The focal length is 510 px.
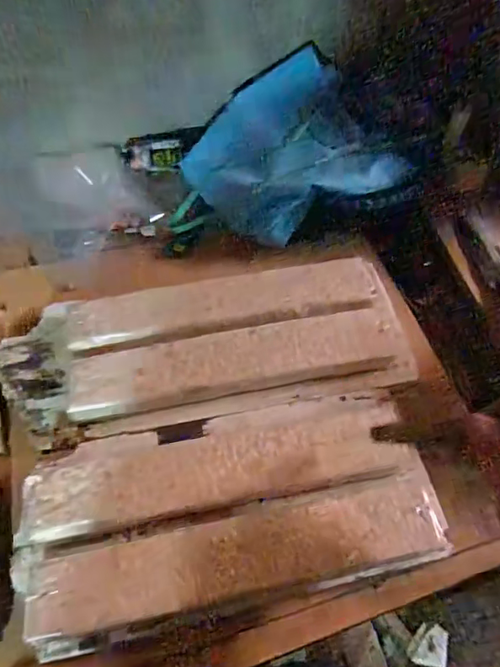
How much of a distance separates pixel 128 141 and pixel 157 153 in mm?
48

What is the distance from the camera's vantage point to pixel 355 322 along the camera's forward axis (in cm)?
61.6

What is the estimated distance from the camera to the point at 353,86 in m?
0.719

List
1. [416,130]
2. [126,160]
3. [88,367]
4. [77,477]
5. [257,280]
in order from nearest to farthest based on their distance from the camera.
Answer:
[77,477]
[88,367]
[257,280]
[416,130]
[126,160]

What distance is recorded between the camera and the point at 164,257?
74.0 centimetres

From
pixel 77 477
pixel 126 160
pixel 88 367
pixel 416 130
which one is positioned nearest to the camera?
pixel 77 477

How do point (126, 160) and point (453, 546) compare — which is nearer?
point (453, 546)

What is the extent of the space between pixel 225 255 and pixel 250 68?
277mm

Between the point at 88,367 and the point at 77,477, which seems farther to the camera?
the point at 88,367

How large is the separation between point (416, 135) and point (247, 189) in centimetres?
24.1

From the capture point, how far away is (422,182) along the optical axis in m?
0.711

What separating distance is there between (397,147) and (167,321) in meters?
0.400

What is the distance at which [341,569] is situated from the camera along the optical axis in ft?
1.556

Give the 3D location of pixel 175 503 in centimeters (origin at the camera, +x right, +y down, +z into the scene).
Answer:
(-7.1, 16.2, 49.1)

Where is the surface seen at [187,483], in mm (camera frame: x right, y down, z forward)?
(-61, 145, 498)

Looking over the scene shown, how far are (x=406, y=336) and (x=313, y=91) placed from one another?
0.368 m

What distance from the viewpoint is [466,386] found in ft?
2.280

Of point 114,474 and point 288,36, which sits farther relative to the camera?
point 288,36

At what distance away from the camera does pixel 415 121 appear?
70.1 cm

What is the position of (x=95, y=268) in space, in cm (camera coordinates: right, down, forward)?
(-21.2, -8.9, 70.6)

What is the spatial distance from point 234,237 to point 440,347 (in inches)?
12.97

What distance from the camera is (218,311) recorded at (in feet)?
1.992

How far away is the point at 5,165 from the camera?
72.7 centimetres
